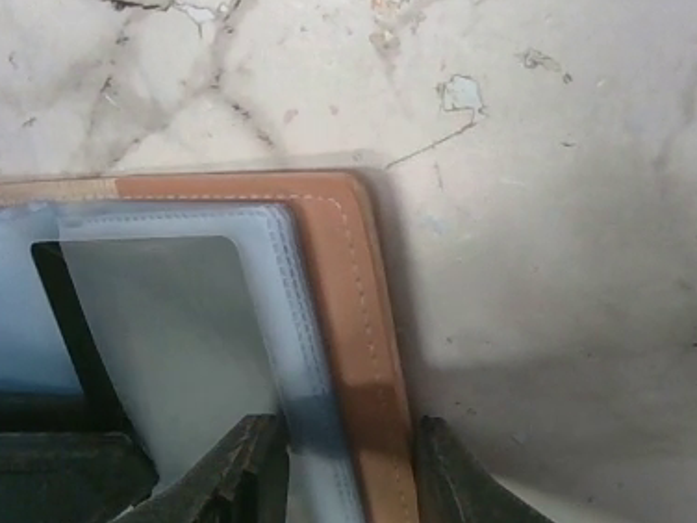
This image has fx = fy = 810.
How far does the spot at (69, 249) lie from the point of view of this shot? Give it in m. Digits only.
0.164

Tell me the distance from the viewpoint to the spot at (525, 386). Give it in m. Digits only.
0.134

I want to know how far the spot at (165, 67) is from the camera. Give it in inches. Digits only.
5.8

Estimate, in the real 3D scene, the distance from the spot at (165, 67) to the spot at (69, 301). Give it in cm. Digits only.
5.4

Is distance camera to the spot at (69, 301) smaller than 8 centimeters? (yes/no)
no

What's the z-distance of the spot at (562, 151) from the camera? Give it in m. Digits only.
0.116

